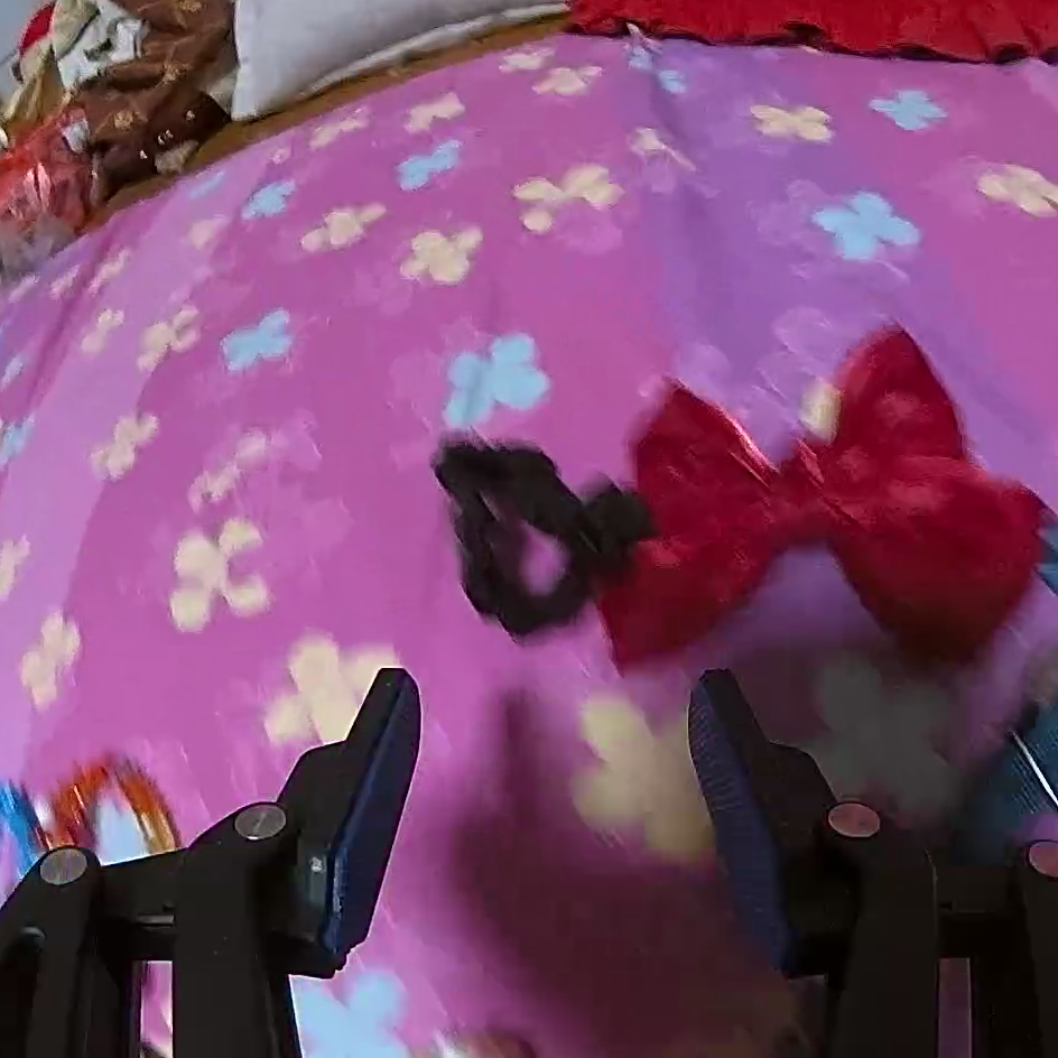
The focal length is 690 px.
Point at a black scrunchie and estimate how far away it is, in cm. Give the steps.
Location: (502, 489)
Opposite edges: (459, 546), (641, 500)
Span in the image = sqrt((641 - 459)^2 + (546 - 500)^2) = 188 px
True span ≈ 4.6 cm
Depth = focal length * true span / span in the image = 690 * 4.6 / 188 = 16.9 cm
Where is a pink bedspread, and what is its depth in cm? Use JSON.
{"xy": [147, 513], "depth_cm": 24.7}
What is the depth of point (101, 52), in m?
0.550
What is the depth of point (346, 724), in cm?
17.4
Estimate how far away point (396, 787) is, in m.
0.097
